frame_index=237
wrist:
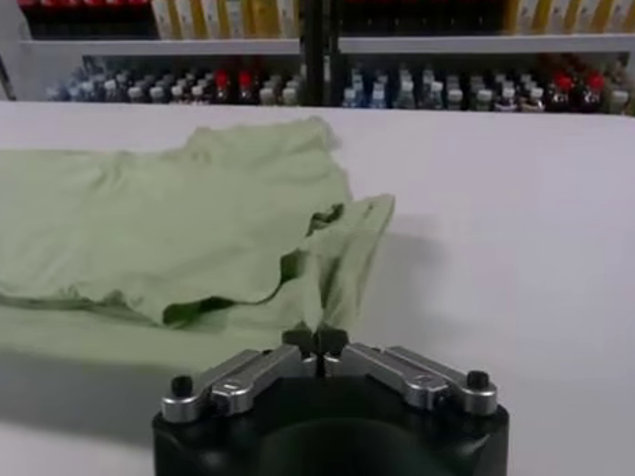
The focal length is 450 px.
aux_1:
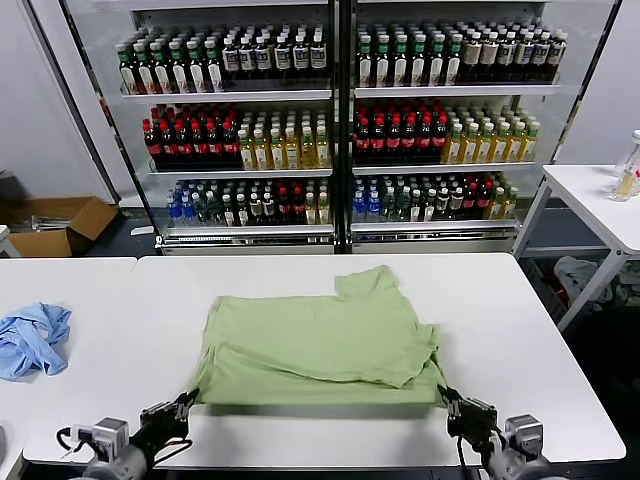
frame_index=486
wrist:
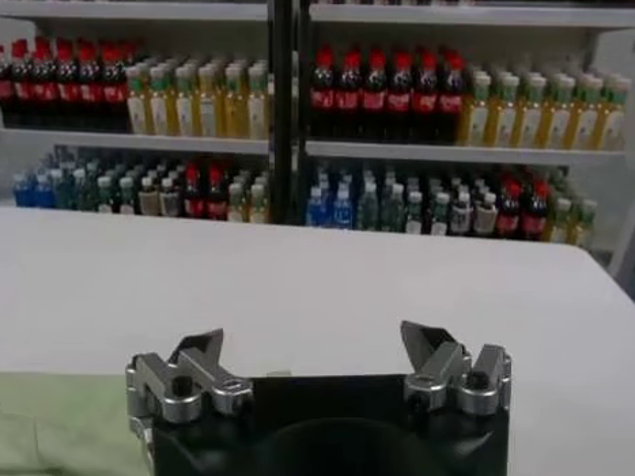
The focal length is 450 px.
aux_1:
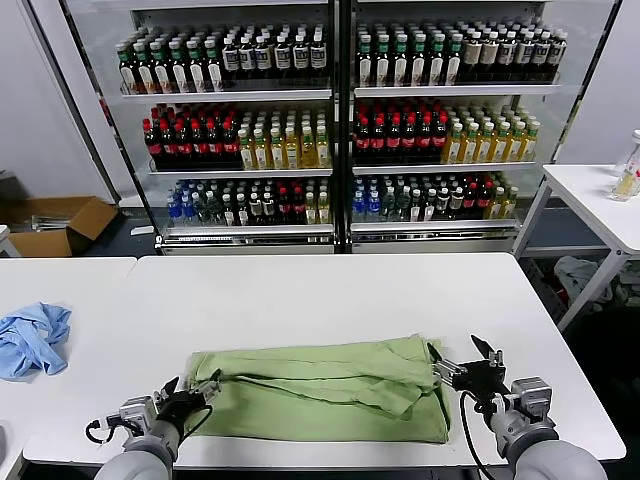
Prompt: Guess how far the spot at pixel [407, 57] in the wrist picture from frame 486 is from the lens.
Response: I'd say 1230 millimeters.

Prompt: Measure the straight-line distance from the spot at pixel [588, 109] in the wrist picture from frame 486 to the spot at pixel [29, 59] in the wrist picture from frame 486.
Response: I'd say 1595 millimeters.

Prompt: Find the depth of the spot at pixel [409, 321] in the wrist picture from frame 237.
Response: Around 321 millimeters.

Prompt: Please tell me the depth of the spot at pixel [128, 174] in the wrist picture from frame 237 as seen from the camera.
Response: Maybe 481 millimeters.

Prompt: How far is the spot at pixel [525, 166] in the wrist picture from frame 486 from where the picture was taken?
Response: Somewhere near 1487 millimeters.

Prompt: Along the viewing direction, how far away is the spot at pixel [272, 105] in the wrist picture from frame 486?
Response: Approximately 1194 millimeters.

